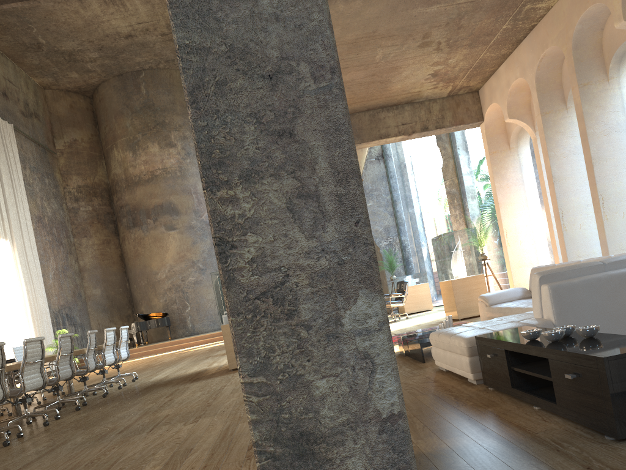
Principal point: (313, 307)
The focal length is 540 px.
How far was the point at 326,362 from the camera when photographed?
1.52 m

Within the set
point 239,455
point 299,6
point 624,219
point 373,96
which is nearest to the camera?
point 299,6

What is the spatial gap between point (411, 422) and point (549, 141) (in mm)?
5846

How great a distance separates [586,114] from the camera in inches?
256

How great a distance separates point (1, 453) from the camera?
4.89 meters

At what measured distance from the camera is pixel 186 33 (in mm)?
1497

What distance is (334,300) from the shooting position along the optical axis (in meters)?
1.52

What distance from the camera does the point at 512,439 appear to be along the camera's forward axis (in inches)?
101

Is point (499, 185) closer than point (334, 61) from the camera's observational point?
No

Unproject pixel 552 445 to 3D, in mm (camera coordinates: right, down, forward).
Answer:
(1064, 610, 2387)

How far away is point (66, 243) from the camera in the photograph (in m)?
21.5

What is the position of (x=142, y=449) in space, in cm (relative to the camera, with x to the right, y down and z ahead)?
(-124, 103, 392)

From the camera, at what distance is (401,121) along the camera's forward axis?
926cm

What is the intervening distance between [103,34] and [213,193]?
2129 cm

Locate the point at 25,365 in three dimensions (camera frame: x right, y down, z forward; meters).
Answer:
(-3.25, 0.65, 6.08)

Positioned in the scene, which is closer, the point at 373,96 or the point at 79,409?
the point at 79,409

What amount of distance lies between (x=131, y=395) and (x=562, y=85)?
24.3ft

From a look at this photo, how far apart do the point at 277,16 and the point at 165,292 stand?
21.8 metres

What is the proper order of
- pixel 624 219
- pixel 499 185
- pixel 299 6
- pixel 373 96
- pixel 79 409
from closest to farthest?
pixel 299 6
pixel 624 219
pixel 79 409
pixel 373 96
pixel 499 185

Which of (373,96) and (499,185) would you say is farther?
(499,185)

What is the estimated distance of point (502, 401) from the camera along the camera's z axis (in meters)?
3.32

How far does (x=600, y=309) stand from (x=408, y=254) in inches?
926

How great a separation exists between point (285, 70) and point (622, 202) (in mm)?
6334
